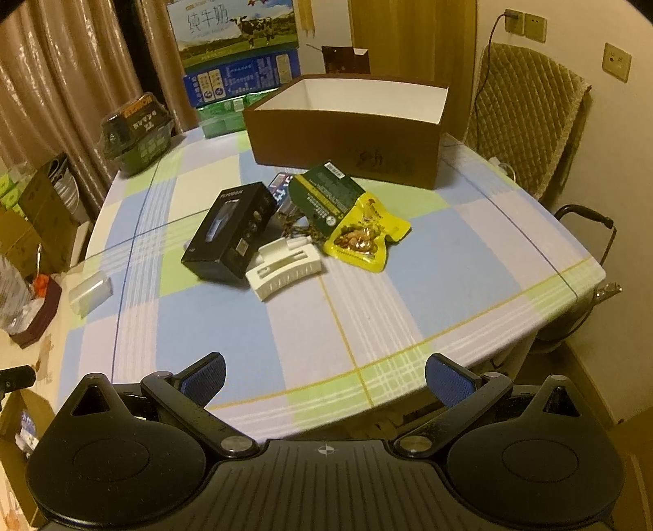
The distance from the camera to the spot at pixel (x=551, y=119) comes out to 60.7 centimeters.
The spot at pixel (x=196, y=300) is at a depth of 34.8 centimeters.
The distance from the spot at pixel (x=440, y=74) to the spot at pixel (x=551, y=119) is 41.7 centimeters.
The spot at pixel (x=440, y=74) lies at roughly 82.4 centimeters from the camera.
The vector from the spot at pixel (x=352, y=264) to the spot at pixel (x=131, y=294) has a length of 30.5 centimeters.
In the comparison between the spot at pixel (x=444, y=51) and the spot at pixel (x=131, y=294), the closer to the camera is the spot at pixel (x=131, y=294).
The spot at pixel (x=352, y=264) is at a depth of 35.1 centimeters.
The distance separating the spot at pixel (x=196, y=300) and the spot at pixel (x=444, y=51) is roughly 105.1 centimeters.
